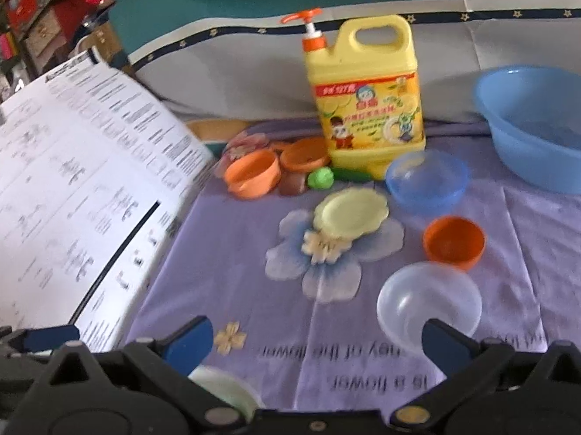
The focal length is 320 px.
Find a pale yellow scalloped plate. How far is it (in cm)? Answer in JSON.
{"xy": [351, 213], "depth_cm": 42.6}
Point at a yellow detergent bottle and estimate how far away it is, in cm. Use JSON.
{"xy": [366, 87], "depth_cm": 39.0}
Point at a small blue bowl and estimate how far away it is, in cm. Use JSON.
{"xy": [429, 181], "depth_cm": 42.2}
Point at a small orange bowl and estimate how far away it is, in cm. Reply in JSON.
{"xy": [453, 240], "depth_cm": 33.2}
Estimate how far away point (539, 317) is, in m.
0.254
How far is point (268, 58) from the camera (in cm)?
51.6
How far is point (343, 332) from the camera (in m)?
0.309
